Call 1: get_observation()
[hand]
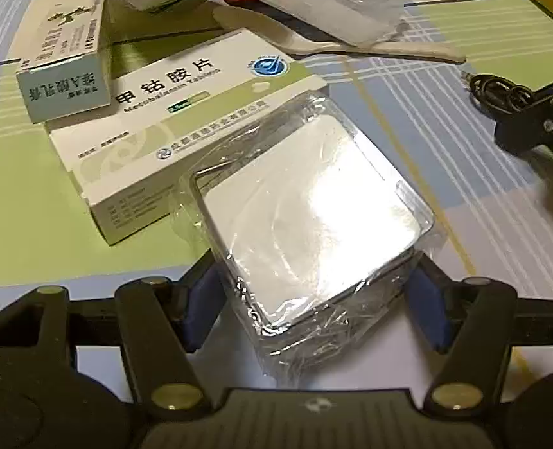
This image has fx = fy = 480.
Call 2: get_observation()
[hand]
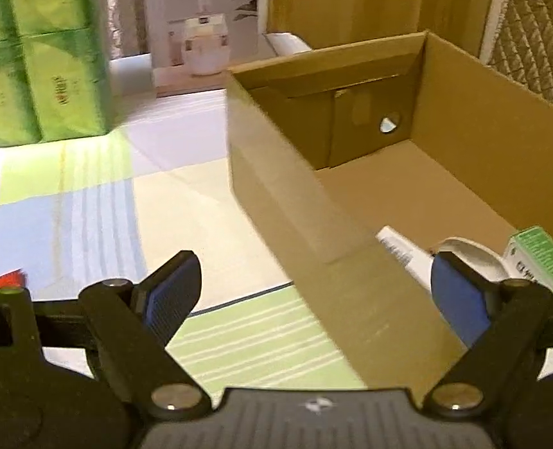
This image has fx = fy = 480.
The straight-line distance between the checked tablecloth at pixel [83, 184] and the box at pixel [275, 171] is 235 mm.
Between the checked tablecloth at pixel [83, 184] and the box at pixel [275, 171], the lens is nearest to the box.
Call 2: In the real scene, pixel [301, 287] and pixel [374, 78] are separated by 207 mm, point to point.
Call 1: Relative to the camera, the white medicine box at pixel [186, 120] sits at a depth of 200 mm.
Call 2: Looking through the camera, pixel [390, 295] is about 230 mm away.
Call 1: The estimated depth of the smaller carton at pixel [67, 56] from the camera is 179 mm.
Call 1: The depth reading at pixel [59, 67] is 179 mm.
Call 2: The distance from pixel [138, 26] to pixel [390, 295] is 1421 mm.
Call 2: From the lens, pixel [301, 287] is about 356 mm away.
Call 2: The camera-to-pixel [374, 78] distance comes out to 424 mm.
